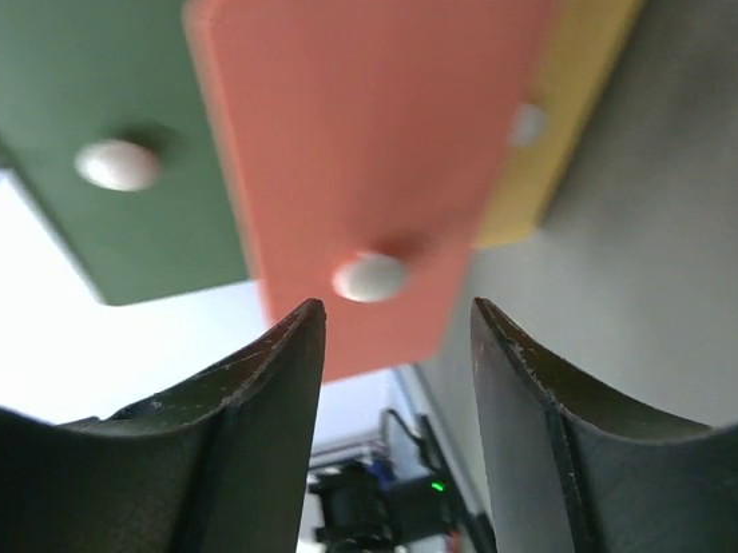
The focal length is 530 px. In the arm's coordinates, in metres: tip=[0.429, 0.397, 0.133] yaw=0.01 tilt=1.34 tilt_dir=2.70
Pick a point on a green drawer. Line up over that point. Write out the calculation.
Green drawer: pixel (87, 62)
Going straight down, the gripper lands at: (707, 265)
Offset right in the picture ~ -0.049 m
Offset up in the picture ~ 0.062 m
Picture right, in the arm's axes = (cos(yaw), sin(yaw)) = (cos(0.01), sin(0.01)) = (1.000, 0.010)
Picture up, in the arm's axes = (-sin(yaw), cos(yaw)) = (-0.010, 1.000)
Move = offset right * picture right + offset up * picture up = -0.049 * (1.000, 0.010) + 0.062 * (-0.010, 1.000) = (-0.050, 0.062) m
New position = tip + move = (0.429, 0.397) + (-0.050, 0.062) = (0.379, 0.459) m
Distance to move = sqrt((-0.050)**2 + 0.062**2) = 0.080 m
Lined up before moving (within 0.02 m)? 0.080 >= 0.02, so no
